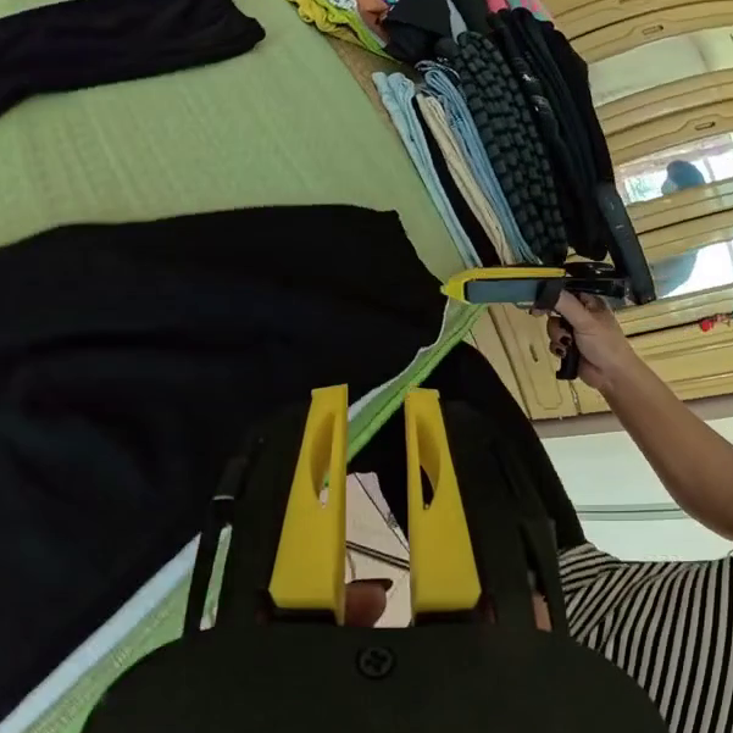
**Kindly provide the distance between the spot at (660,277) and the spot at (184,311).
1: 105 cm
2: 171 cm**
2: 171 cm

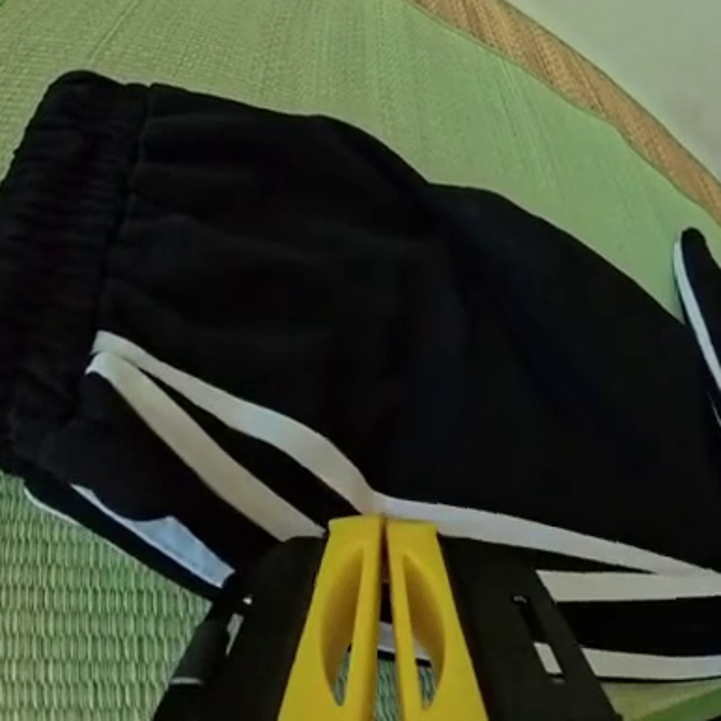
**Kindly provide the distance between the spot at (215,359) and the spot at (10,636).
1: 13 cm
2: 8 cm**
1: 13 cm

